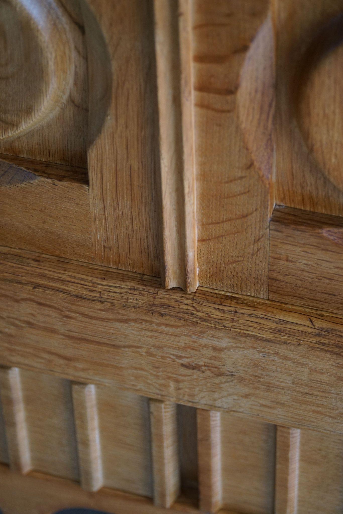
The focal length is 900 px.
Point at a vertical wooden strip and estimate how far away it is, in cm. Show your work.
Location: (164, 452)
Opposite edges: (162, 402), (166, 508)
Apparent span = sqrt((166 - 162)^2 + (508 - 402)^2) = 106 px
True span ≈ 7.4 cm
Distance = focal length * true span / apparent span = 900 * 7.4 / 106 = 62.8 cm
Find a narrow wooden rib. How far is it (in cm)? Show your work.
Location: (88, 436)
Opposite edges: (82, 384), (93, 490)
Apparent span = sqrt((93 - 82)^2 + (490 - 384)^2) = 107 px
True span ≈ 7.6 cm
Distance = focal length * true span / apparent span = 900 * 7.6 / 107 = 63.9 cm
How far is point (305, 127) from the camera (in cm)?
50.2
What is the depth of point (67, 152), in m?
0.567
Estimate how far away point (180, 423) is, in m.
0.625
